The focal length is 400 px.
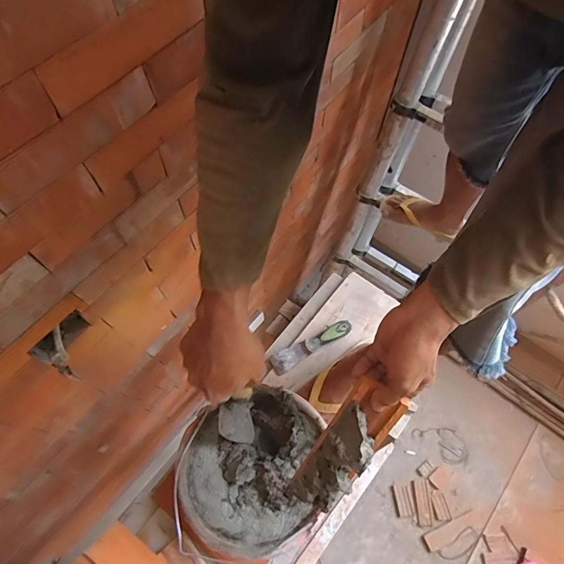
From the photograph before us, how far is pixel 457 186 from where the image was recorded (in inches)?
41.02

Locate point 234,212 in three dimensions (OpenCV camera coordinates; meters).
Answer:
(-0.045, -0.065, 0.376)

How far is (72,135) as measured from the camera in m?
0.468

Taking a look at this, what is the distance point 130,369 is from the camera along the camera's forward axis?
96.8 centimetres

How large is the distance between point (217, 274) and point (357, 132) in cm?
105.7

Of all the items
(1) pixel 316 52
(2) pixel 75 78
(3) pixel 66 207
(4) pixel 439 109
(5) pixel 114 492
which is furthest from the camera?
(5) pixel 114 492

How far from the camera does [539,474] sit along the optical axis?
5.538 feet

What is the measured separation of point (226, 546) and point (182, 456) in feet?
0.462

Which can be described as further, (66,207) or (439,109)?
(439,109)

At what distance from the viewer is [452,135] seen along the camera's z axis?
0.787 m

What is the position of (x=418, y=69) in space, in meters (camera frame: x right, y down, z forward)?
(0.323, -0.503, 0.946)

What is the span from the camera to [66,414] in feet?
2.761

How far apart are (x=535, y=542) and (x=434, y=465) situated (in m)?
0.446

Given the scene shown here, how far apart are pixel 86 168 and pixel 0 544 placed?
0.979 meters

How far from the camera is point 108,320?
0.767m

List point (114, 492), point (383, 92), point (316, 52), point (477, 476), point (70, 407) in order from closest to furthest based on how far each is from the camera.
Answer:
point (316, 52)
point (70, 407)
point (383, 92)
point (114, 492)
point (477, 476)

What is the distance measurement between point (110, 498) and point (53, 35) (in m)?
1.476

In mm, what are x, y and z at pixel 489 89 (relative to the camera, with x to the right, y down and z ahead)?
(313, -291, 602)

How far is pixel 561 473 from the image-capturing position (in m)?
1.685

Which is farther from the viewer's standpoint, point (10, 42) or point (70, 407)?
point (70, 407)

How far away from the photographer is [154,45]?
0.483m

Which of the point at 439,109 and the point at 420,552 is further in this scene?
the point at 420,552

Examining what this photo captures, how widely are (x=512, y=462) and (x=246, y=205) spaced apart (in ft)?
6.167
